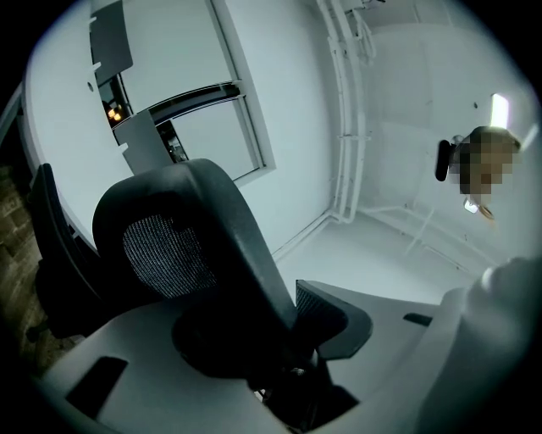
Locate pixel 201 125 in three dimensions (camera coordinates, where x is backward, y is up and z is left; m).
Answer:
(-0.916, 0.835, 0.628)

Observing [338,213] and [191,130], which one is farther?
[338,213]

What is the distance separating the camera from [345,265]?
64.06 inches

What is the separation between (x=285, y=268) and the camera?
1.84 metres

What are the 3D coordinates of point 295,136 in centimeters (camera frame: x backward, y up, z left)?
(-126.8, 91.1, -27.6)

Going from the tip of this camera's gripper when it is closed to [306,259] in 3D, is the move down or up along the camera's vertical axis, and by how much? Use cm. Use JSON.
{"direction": "down", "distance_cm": 59.0}

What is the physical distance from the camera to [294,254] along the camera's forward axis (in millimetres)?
1977

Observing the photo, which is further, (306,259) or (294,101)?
(306,259)

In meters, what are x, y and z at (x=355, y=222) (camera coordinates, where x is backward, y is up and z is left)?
(-2.156, -0.088, -1.583)

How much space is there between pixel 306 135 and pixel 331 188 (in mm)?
1038

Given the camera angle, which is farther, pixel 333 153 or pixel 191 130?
pixel 333 153

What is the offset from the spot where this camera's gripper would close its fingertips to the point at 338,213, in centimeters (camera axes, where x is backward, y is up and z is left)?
(-196.5, 13.5, -116.1)

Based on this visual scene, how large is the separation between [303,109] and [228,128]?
2.760 ft

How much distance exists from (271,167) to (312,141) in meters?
0.63

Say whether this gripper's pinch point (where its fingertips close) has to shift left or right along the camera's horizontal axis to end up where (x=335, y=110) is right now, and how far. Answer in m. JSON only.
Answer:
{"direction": "right", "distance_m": 0.793}

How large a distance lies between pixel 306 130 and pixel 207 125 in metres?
1.07

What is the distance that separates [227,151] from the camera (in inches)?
45.47

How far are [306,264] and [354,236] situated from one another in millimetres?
979

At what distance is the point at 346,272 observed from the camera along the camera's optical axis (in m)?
1.55

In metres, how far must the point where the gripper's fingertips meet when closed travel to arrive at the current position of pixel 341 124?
1.81

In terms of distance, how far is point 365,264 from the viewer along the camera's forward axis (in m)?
1.53

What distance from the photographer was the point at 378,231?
1850 millimetres

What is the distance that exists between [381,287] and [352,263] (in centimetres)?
52.7

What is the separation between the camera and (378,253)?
158.2 centimetres

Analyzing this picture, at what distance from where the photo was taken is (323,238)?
2.08 m
